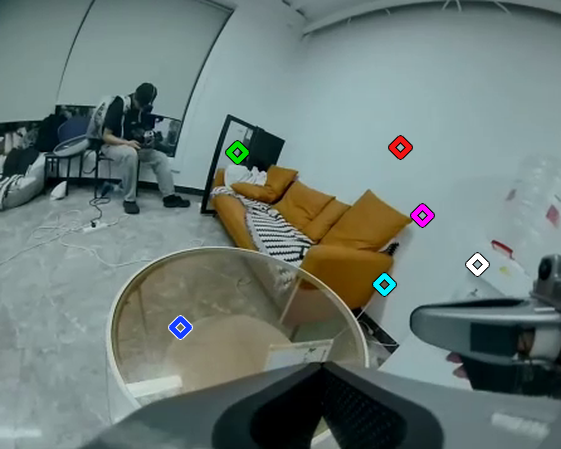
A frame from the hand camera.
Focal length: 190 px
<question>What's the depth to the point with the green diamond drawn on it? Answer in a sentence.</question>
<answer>The depth of the point with the green diamond drawn on it is 1.934 meters.</answer>
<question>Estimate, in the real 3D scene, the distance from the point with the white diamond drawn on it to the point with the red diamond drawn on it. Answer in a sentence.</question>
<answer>The distance separating the point with the white diamond drawn on it and the point with the red diamond drawn on it is roughly 0.850 meters.</answer>
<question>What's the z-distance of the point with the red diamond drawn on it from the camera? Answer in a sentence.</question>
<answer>Relative to the camera, the point with the red diamond drawn on it sits at a depth of 1.025 meters.</answer>
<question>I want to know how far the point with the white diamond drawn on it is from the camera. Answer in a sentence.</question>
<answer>The distance from the camera to the point with the white diamond drawn on it is 0.439 meters.</answer>
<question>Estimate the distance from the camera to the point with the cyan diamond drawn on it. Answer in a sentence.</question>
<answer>The point with the cyan diamond drawn on it is at a depth of 0.987 meters.</answer>
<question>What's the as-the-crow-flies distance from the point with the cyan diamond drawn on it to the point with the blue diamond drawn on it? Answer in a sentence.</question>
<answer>The vector from the point with the cyan diamond drawn on it to the point with the blue diamond drawn on it has a length of 1.056 meters.</answer>
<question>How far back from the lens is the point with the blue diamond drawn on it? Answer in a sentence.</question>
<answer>The scene depth at the point with the blue diamond drawn on it is 0.516 meters.</answer>
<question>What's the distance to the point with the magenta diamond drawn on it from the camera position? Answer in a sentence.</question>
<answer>Relative to the camera, the point with the magenta diamond drawn on it sits at a depth of 0.868 meters.</answer>
